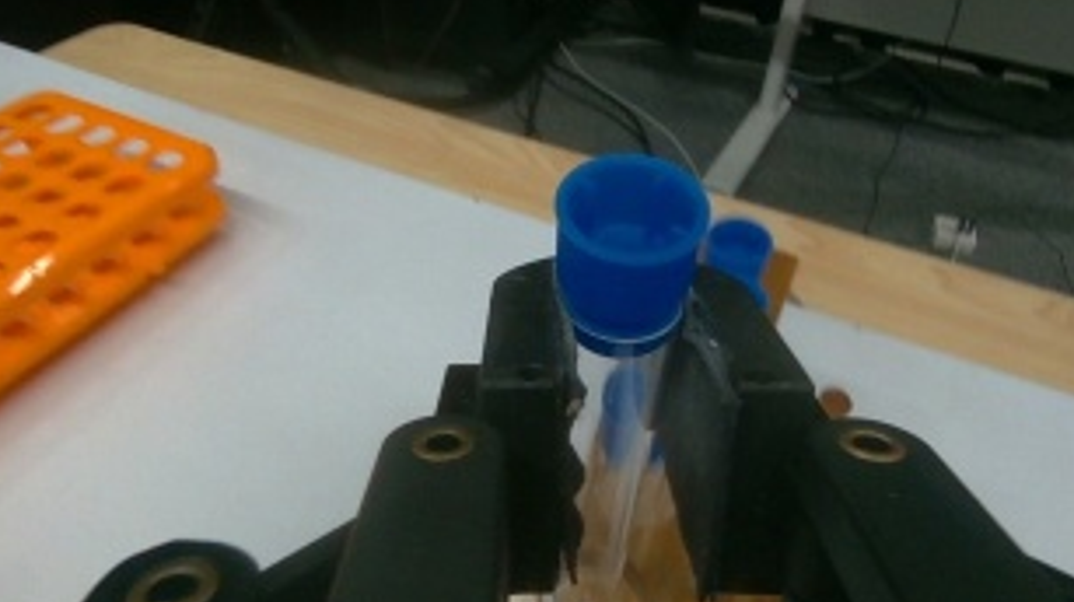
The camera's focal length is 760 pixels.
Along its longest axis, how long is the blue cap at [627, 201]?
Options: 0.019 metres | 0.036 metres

0.019 metres

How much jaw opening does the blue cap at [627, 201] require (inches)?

0.5 inches.

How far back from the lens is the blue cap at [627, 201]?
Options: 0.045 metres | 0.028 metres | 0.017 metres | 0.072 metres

0.072 metres

